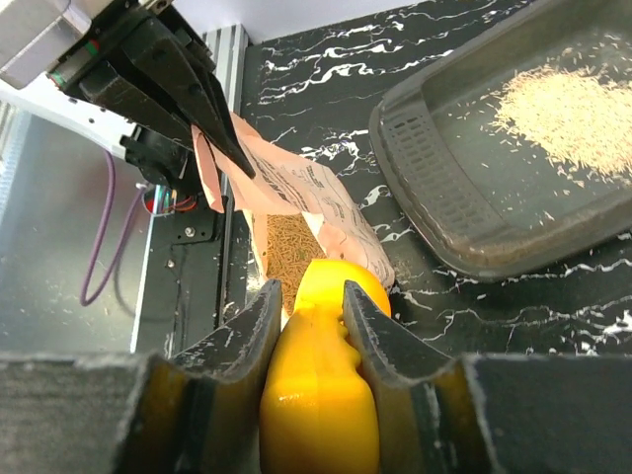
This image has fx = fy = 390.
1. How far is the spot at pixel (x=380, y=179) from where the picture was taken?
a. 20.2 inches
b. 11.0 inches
a. 20.2 inches
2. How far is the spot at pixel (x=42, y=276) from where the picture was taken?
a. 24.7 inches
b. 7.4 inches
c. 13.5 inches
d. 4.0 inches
a. 24.7 inches
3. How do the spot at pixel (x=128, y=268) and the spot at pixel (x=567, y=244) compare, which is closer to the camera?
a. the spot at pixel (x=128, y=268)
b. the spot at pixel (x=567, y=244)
b. the spot at pixel (x=567, y=244)
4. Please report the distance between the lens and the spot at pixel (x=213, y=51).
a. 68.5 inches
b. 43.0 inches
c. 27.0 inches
c. 27.0 inches
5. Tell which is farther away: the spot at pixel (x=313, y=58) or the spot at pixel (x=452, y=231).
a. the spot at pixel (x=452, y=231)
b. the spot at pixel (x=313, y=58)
b. the spot at pixel (x=313, y=58)
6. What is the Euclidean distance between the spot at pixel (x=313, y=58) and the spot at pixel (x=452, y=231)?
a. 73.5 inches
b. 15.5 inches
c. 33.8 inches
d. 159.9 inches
b. 15.5 inches
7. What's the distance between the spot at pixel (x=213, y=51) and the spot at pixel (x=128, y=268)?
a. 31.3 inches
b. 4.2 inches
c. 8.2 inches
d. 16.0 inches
d. 16.0 inches
